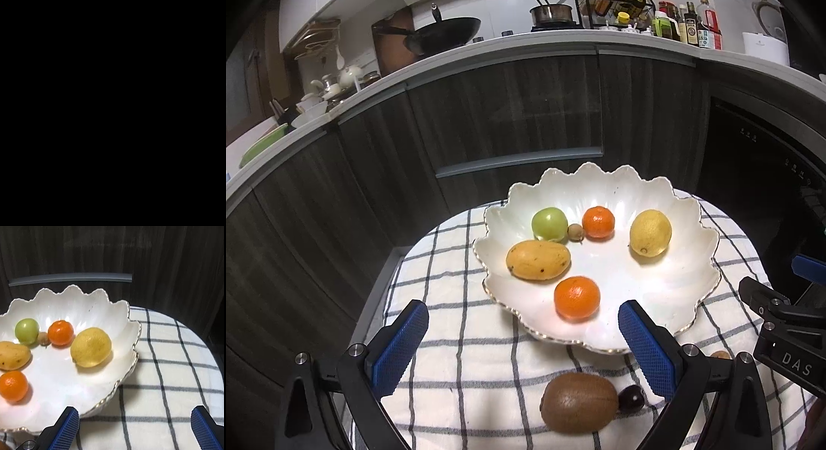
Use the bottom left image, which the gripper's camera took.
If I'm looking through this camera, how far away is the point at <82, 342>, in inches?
9.7 inches
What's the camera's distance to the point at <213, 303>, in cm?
73.2 centimetres
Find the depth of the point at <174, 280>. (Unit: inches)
27.2 inches
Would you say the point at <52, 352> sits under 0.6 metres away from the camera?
yes
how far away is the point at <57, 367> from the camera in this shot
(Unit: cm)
27.8 centimetres
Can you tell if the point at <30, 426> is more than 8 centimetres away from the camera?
yes
